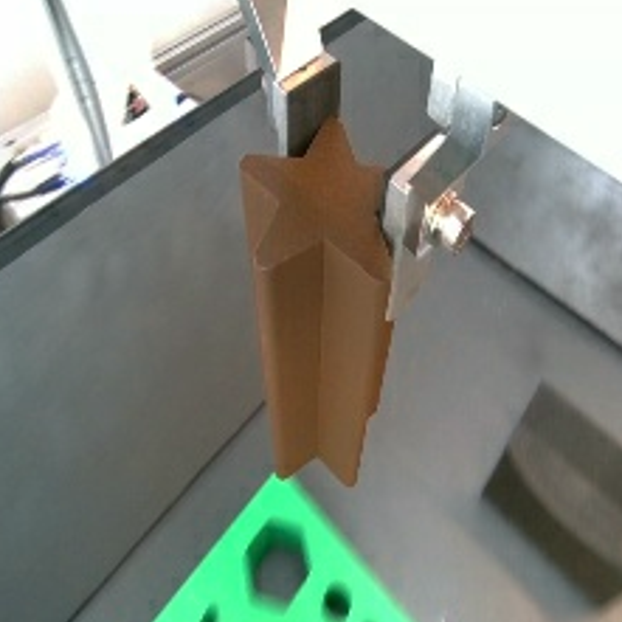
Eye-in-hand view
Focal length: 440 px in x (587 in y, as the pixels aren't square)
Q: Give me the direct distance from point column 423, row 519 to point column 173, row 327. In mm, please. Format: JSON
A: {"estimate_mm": 271}
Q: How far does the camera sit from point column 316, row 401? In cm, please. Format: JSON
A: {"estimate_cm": 16}
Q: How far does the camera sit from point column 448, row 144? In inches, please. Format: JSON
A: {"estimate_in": 4}
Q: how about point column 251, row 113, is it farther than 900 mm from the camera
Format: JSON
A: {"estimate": false}
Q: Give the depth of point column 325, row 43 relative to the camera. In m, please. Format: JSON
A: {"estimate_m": 0.51}
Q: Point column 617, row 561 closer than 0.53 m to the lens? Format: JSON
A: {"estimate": true}
